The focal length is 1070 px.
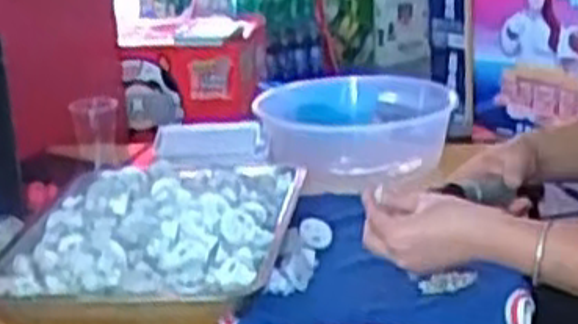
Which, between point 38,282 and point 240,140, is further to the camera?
point 240,140

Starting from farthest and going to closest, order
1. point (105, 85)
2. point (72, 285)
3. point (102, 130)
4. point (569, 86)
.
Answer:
1. point (569, 86)
2. point (105, 85)
3. point (102, 130)
4. point (72, 285)

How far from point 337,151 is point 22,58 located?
70.9 centimetres

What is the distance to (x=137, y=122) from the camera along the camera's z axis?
1.84m

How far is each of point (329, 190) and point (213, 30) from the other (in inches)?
22.17

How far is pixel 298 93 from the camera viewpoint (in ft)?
4.66

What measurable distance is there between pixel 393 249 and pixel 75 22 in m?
0.89

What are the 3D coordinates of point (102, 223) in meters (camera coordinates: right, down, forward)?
(-0.181, 0.059, 1.033)

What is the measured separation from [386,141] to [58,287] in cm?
49.9

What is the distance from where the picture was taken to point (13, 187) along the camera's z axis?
3.932 ft

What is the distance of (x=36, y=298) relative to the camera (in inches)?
37.03

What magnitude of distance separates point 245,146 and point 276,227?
10.24 inches

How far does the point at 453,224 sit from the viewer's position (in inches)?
37.59

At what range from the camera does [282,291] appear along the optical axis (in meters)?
1.00

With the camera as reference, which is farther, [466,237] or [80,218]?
[80,218]

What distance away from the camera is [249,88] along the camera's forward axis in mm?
1734

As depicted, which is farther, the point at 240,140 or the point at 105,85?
the point at 105,85

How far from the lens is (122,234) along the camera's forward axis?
101.2cm

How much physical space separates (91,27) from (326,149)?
23.16 inches

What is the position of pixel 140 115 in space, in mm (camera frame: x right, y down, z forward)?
(-254, -80, 1822)

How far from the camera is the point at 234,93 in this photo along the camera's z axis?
1725mm

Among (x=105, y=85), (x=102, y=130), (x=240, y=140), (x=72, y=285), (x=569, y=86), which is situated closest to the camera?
(x=72, y=285)

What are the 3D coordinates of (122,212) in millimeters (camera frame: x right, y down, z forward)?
(-163, 49, 1046)
